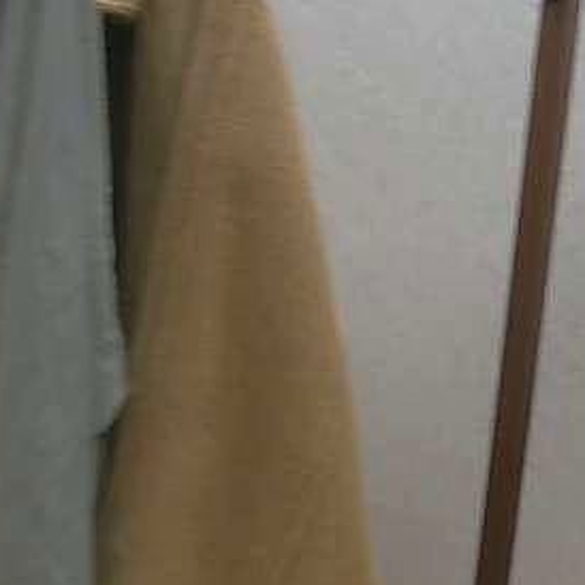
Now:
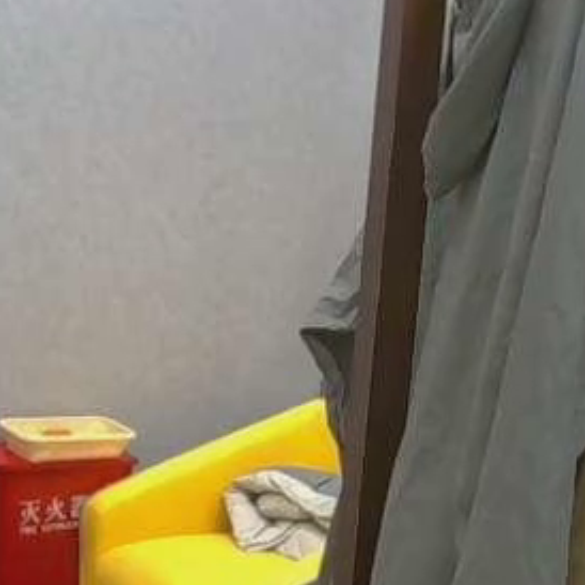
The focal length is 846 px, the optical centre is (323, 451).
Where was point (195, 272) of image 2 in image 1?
out of view
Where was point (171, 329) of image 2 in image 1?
out of view
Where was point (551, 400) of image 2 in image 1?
[48, 365]
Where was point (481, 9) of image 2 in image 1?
out of view
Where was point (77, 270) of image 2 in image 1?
out of view
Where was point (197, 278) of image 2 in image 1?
out of view
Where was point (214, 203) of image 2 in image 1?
out of view
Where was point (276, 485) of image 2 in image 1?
out of view
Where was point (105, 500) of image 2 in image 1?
out of view
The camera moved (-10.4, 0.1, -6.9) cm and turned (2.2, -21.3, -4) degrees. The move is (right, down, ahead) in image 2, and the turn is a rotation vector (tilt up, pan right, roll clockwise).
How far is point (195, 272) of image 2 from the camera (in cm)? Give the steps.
In image 1: out of view, so can't triangulate
Depth ≈ 232.3 cm
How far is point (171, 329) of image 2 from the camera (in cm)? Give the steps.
In image 1: out of view, so can't triangulate
Depth ≈ 231.0 cm
